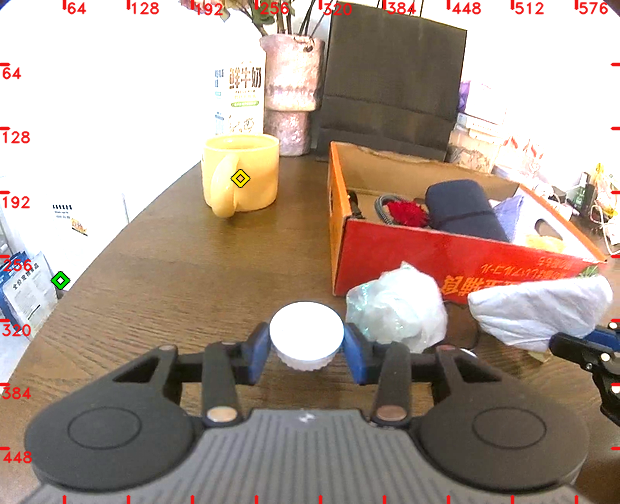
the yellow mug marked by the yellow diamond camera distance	30.8 centimeters.
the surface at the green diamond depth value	100.1 centimeters.
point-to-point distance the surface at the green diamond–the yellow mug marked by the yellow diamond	132.0 centimeters.
